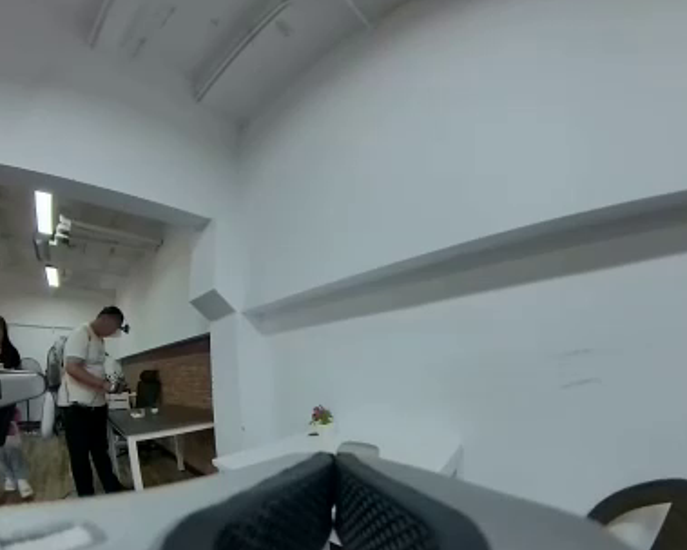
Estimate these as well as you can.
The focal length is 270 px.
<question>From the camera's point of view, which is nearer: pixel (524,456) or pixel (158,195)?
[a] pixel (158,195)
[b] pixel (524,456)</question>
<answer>b</answer>
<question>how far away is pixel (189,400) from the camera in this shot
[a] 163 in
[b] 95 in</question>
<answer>b</answer>
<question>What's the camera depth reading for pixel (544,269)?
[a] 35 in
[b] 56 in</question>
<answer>a</answer>
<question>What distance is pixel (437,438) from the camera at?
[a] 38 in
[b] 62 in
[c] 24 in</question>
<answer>a</answer>
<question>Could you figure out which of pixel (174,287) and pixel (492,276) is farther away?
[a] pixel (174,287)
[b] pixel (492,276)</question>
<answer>a</answer>
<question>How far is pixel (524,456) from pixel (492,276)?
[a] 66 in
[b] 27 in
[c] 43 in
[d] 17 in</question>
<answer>b</answer>
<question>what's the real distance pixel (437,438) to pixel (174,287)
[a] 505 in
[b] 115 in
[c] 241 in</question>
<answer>b</answer>
